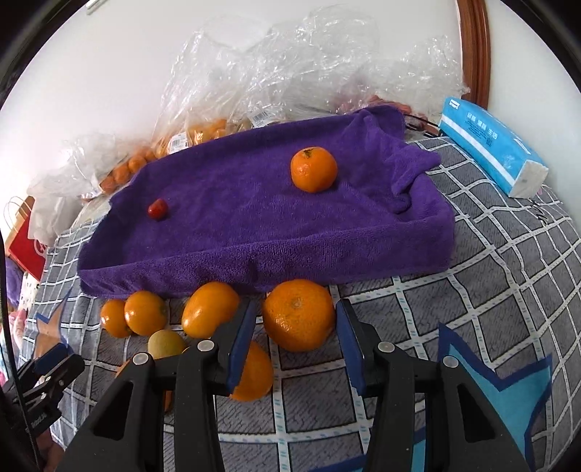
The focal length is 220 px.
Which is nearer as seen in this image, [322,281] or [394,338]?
[394,338]

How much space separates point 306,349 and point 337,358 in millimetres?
22

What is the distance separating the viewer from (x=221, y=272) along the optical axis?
0.440 ft

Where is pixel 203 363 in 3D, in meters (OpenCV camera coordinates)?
(-0.031, 0.040, 0.064)

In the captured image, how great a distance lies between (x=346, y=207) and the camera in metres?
0.176

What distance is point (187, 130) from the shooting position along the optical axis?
1.030ft

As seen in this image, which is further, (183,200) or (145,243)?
(183,200)

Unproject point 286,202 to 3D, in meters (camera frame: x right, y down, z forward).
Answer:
(-0.007, -0.039, 0.193)

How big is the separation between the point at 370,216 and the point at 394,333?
89 millimetres

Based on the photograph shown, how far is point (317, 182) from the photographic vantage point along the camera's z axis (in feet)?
0.609

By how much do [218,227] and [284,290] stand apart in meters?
0.109

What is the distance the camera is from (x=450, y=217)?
0.118 meters

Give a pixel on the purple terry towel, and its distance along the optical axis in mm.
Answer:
[254, 217], 191 mm

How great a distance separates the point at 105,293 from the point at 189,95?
34.2 centimetres

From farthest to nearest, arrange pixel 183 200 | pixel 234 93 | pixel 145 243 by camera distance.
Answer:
pixel 234 93, pixel 183 200, pixel 145 243

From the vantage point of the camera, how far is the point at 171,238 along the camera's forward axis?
0.642 ft

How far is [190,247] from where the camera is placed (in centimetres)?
18.4

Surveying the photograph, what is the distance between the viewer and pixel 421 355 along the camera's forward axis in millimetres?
102

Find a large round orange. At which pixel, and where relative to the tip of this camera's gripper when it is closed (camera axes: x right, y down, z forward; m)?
(298, 314), offset (0.001, -0.005, -0.027)
